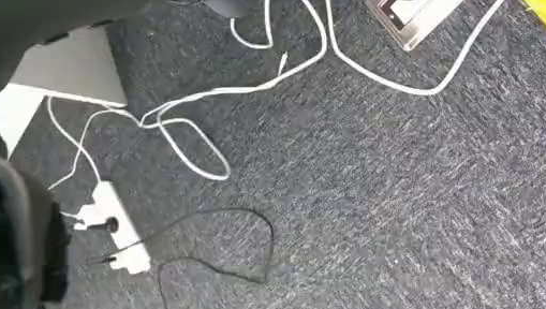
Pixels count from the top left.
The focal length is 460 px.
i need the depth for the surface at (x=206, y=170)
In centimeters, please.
It's roughly 77.2 centimeters from the lens.

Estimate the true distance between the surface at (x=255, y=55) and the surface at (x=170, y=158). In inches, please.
approx 10.2 inches

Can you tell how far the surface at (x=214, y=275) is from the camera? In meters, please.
Its depth is about 0.757 meters.

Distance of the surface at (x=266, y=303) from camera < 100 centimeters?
yes

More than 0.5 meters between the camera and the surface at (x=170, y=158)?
yes

